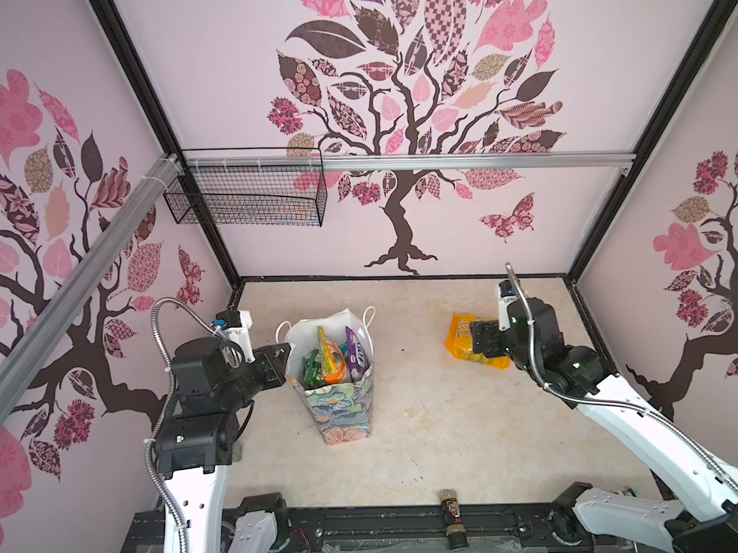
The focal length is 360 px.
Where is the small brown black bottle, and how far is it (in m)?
(450, 504), 0.757 m
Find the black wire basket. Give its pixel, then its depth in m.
(223, 184), 0.956 m
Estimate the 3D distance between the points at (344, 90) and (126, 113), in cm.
47.9
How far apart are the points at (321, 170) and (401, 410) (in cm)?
66.0
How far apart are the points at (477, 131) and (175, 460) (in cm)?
92.7
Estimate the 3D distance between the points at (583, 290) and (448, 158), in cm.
69.8
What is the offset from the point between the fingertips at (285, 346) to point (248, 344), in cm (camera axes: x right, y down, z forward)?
-3.0, -1.4, -10.4
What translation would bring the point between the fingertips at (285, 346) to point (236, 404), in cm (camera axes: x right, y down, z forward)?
-2.8, 6.9, -15.7
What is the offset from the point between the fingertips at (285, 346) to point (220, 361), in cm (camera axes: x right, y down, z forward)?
-3.4, 0.1, -19.2
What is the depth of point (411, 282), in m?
1.230
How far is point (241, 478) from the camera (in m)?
0.829
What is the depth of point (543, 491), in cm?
81.0
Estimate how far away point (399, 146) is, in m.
0.931
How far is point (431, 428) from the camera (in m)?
0.904
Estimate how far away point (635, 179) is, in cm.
96.9
